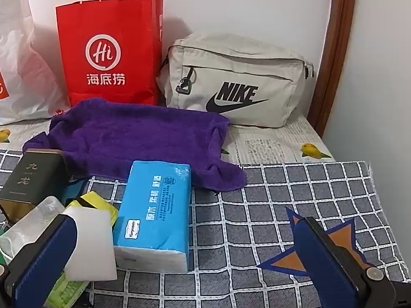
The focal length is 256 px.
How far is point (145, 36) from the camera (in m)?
0.51
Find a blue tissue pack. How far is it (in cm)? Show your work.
Location: (155, 214)
Opposite edges: (118, 216), (189, 218)
Apparent size = sqrt((189 - 118)^2 + (218 - 216)^2) = 71 px
True size ≈ 8.7 cm
Distance = focal length * true size / apparent size = 256 * 8.7 / 71 = 31.4 cm
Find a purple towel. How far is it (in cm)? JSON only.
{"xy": [135, 135], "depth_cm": 53.3}
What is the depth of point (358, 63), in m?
0.56
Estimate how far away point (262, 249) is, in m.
0.32
